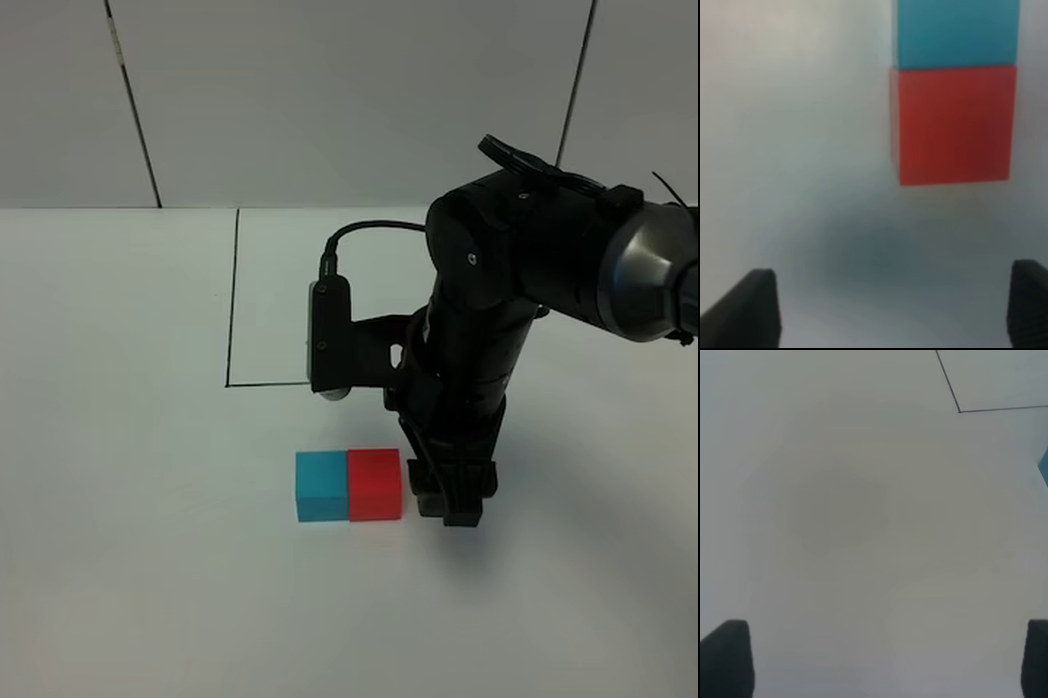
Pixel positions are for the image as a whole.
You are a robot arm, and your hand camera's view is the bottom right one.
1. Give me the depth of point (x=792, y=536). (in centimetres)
40.8 cm
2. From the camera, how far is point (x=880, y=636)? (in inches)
13.8 in
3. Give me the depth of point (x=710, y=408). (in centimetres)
51.3 cm
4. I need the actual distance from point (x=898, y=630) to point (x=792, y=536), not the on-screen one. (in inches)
5.2 in
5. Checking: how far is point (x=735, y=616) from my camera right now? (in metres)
0.356 m
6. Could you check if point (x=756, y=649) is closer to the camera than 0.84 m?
yep
